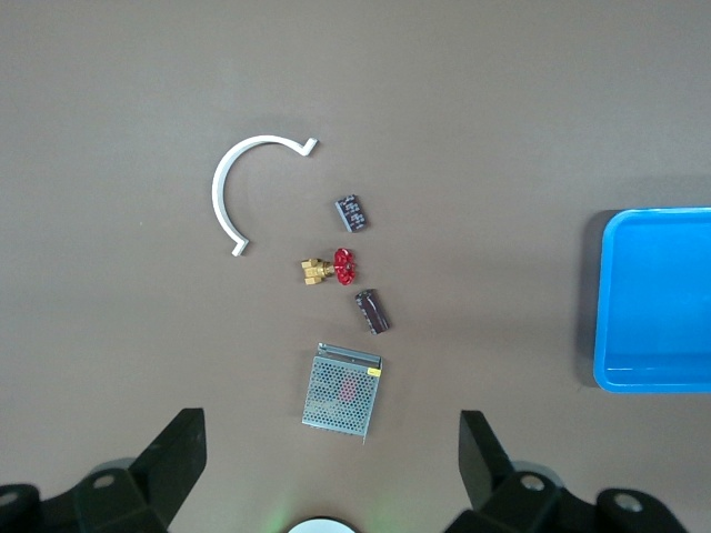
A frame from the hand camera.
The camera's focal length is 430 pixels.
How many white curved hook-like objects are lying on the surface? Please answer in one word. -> One
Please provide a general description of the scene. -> Several small items lie on a plain grey surface, including a white curved piece, two dark cylindrical components, a brass fitting with a red handle, and a perforated metal box. A blue container is partly visible at the right edge. Two black gripper fingers extend into view from the bottom corners.
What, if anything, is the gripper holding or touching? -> The gripper does not appear to be holding or touching anything.
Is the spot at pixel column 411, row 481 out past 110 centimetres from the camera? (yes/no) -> no
